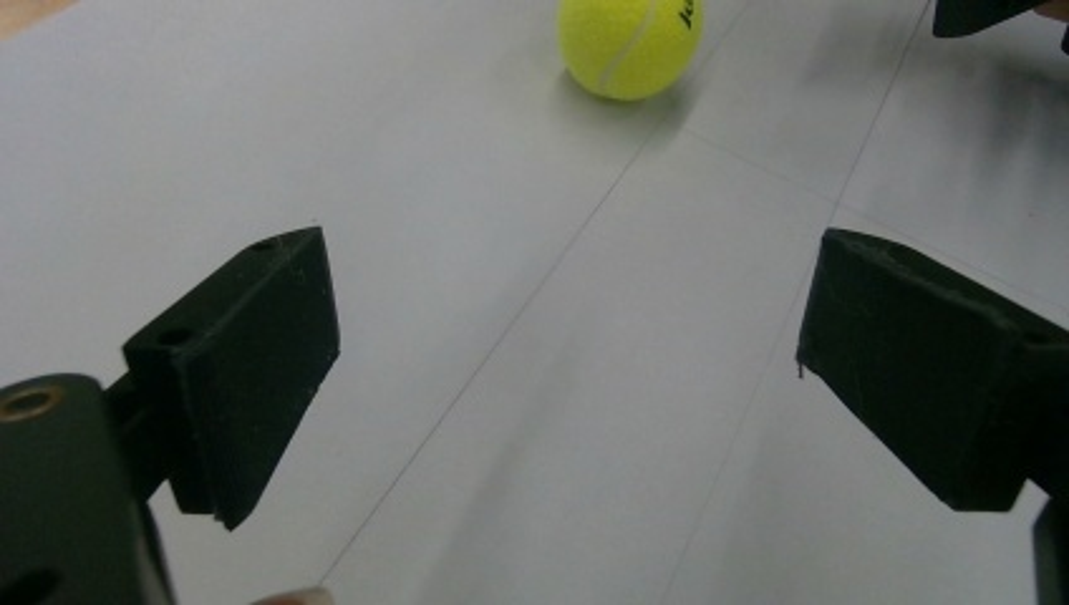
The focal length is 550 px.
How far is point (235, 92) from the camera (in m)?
0.264
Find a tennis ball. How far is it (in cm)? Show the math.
Pixel: (629, 39)
Edge pixels: (563, 50), (692, 50)
Size in pixels = 692 - 563 = 129 px
Real size ≈ 5.8 cm
Depth = focal length * real size / size in pixels = 550 * 5.8 / 129 = 24.7 cm
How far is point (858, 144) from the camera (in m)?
0.275
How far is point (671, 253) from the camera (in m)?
0.233
